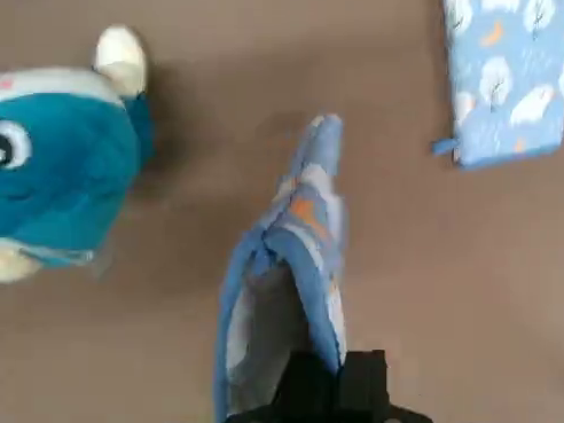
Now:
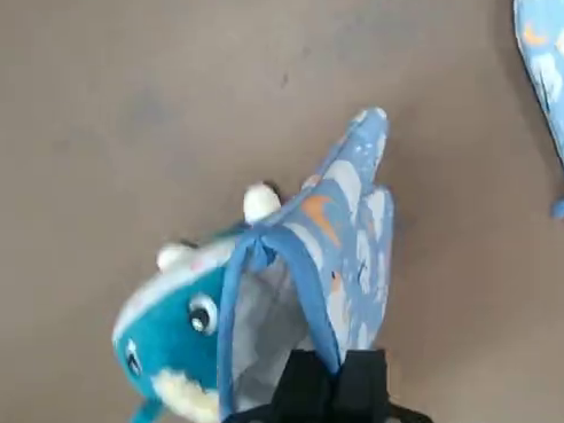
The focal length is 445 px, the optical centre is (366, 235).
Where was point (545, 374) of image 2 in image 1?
[388, 302]
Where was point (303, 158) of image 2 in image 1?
[183, 14]
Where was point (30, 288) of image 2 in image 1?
out of view
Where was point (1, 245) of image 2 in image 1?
out of view
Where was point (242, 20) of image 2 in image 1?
out of view
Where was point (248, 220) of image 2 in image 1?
[100, 68]
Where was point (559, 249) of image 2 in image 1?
[429, 187]
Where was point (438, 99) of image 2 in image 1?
out of view
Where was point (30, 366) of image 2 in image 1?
out of view
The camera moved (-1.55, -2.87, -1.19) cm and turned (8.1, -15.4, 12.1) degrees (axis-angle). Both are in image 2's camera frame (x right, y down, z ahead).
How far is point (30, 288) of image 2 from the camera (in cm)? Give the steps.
Match in image 1: out of view, so can't triangulate
Depth: about 44.1 cm
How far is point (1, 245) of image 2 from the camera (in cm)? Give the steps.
Match in image 1: out of view, so can't triangulate
Depth: about 42.5 cm
